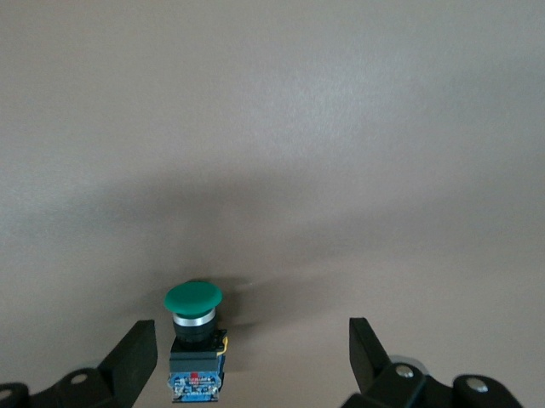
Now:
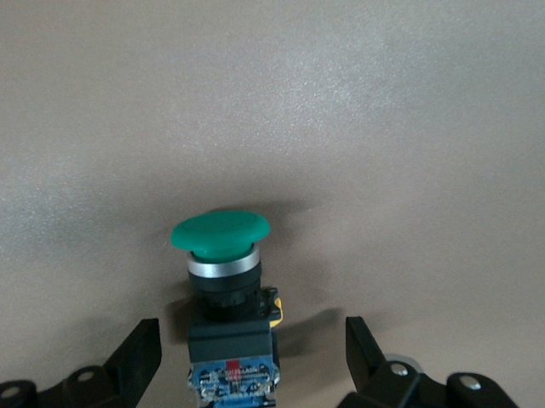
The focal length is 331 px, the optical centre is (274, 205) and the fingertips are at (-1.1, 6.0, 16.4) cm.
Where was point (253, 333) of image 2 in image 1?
[207, 358]
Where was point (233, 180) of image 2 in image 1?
[205, 260]
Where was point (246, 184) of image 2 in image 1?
[213, 263]
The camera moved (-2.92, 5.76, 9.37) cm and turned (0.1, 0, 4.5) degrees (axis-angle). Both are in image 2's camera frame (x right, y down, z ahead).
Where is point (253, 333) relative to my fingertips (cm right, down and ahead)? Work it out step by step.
In image 1: (207, 358)
Lens distortion: small
Without the rotation = (207, 358) rotated by (-0.1, 0, -4.5) degrees = (219, 363)
Disparity in x = 219 - 253 = -34 px
Pixels from centre = 219 - 274 = -55 px
Depth = (focal length * move right - pixels from centre * move ahead) / disparity = (331 * (-2.92) - (-55) * 9.37) / (-34) = (-966.52 - (-515.35)) / (-34) = -451.17 / (-34) = 13.3 cm
Right of the camera = (x - centre x) * depth / focal length = (253 - 274) * 13.3 / 331 = -0.8 cm
Down from the camera = (y - centre y) * depth / focal length = (333 - 205) * 13.3 / 331 = 5.1 cm
From the fingertips = (right, down, depth) - fingertips = (-0.8, 5.1, 13.3) - (-1.1, 6.0, 16.4) = (0.3, -0.9, -3.1) cm
Between the fingers? maybe
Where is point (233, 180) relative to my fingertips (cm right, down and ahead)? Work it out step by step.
In image 1: (205, 260)
Lens distortion: small
Without the rotation = (205, 260) rotated by (-0.1, 0, -4.5) degrees = (210, 266)
Disparity in y = 266 - 180 = 86 px
Pixels from centre = 266 - 205 = 61 px
Depth = (focal length * move down - pixels from centre * move ahead) / disparity = (331 * 5.76 - 61 * 9.37) / 86 = (1906.56 - 571.57) / 86 = 1334.99 / 86 = 15.5 cm
Right of the camera = (x - centre x) * depth / focal length = (233 - 274) * 15.5 / 331 = -1.9 cm
Down from the camera = (y - centre y) * depth / focal length = (180 - 205) * 15.5 / 331 = -1.2 cm
From the fingertips = (right, down, depth) - fingertips = (-1.9, -1.2, 15.5) - (-1.1, 6.0, 16.4) = (-0.8, -7.2, -0.9) cm
Between the fingers? no
